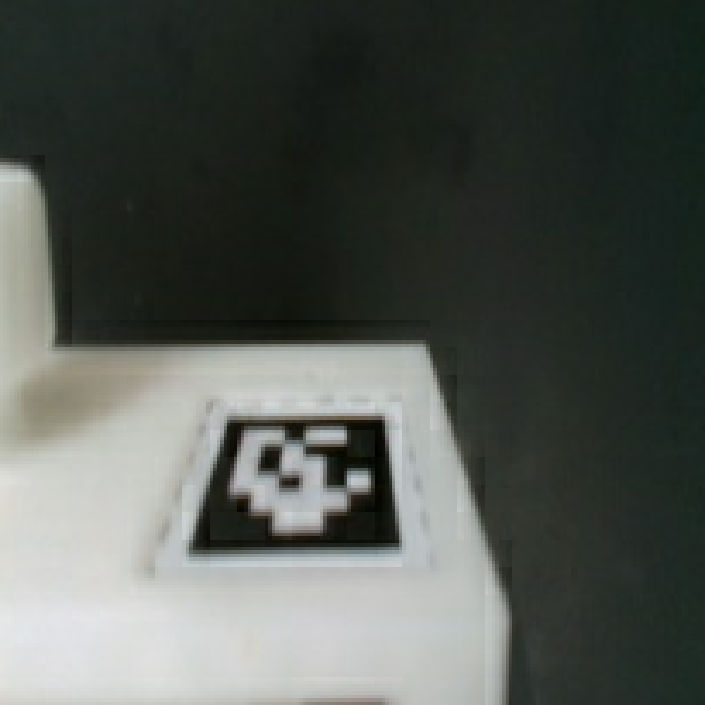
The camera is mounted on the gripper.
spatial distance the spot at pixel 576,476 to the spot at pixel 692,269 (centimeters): 4
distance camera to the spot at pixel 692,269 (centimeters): 13
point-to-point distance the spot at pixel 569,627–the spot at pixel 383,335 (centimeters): 7
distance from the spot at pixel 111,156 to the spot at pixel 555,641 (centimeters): 13
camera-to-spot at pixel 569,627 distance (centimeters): 15
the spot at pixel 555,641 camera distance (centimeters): 15
